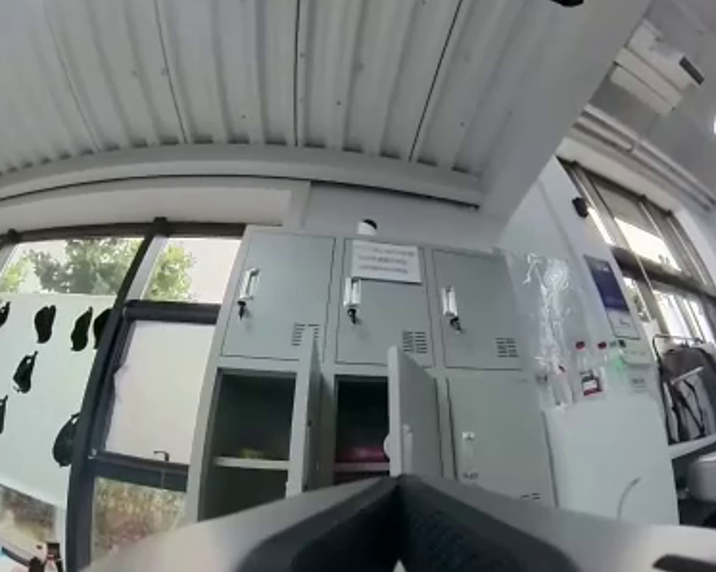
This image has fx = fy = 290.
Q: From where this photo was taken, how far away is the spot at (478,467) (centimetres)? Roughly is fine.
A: Roughly 57 centimetres
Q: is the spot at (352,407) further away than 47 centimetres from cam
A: Yes
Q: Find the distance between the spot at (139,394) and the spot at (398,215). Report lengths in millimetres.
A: Roughly 1735 millimetres
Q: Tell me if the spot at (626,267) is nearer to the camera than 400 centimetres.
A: Yes
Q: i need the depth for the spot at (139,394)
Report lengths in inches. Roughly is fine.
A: Roughly 50 inches
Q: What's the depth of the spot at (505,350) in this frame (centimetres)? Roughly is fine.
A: Roughly 77 centimetres
